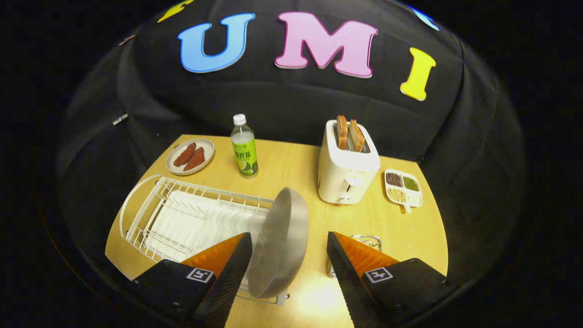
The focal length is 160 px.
Point (196, 173) — depth, in centimeters? Format: JSON

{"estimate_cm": 45.8}

Give the pixel coordinates of the white toaster. Format: JSON

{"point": [346, 178]}

